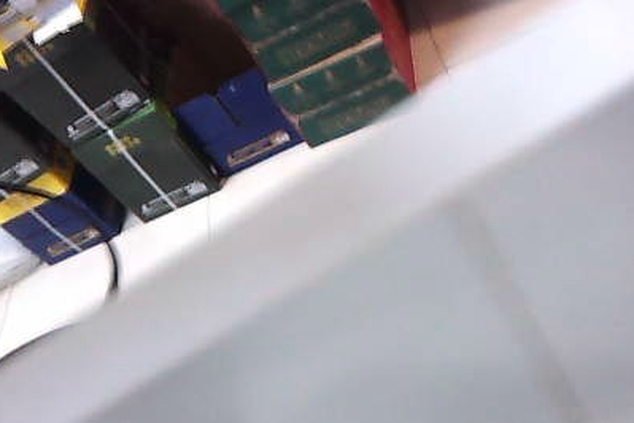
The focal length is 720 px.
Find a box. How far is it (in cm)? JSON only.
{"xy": [239, 126], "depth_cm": 131.7}
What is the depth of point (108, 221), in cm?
151.7
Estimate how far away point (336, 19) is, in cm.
111.1
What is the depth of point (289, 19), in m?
1.103
